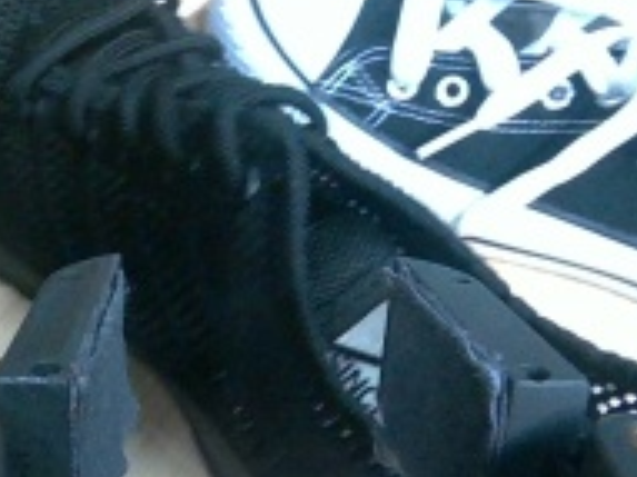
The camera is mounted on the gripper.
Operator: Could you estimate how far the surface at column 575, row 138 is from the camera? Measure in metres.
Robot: It's about 0.245 metres away.
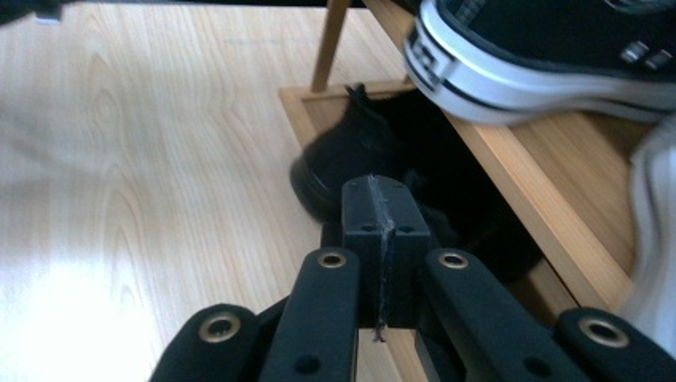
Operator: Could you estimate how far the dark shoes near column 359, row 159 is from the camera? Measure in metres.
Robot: It's about 0.268 metres away.
